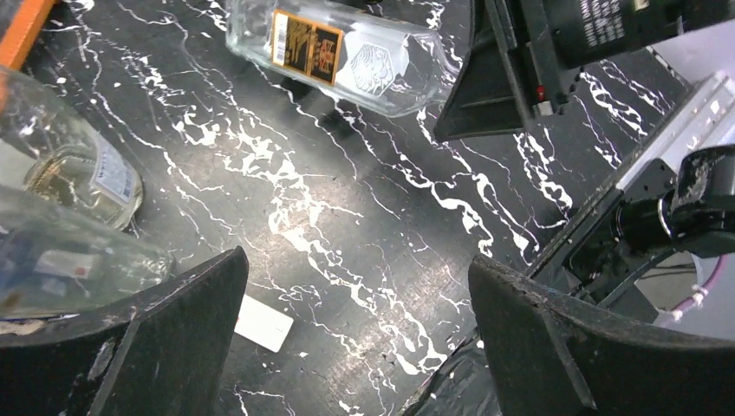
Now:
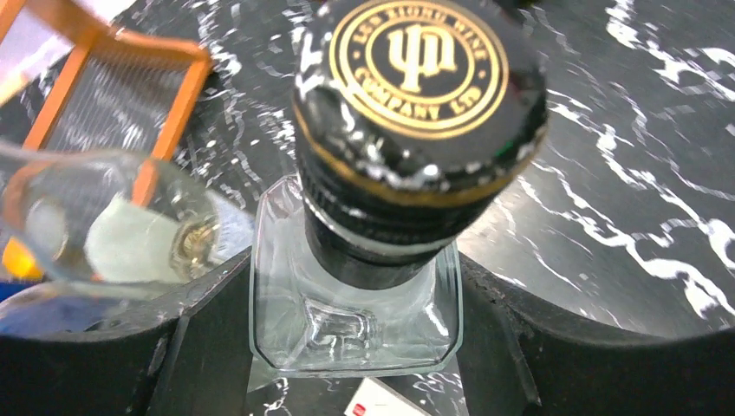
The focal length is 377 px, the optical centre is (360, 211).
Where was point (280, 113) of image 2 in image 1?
[145, 59]
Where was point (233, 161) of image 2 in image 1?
[92, 101]
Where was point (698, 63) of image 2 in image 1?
hidden
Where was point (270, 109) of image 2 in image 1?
[135, 54]
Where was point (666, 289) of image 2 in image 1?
[451, 217]
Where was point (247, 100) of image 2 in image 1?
[104, 40]
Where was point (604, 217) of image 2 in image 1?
[418, 169]
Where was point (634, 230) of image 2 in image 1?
[436, 180]
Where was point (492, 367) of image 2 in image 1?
on the gripper
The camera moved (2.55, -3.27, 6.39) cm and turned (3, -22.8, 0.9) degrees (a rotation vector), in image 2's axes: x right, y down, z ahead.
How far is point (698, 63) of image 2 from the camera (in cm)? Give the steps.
Match in image 1: hidden, so can't triangulate
Depth ≈ 30.2 cm
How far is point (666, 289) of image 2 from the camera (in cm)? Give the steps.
Match in image 1: (451, 217)
Lens distortion: small
Without the rotation = (451, 217) rotated by (-3, 22.8, -0.9) degrees = (638, 237)
Shift in y = 237 − 289 = -52 px
Pixels from centre = 237 − 211 = 26 px
Depth = (focal length × move down − pixels from centre × move ahead) / shift = (377 × (-3.27) − 26 × 6.39) / (-52) = (-1232.79 − 166.14) / (-52) = -1398.93 / (-52) = 26.9 cm
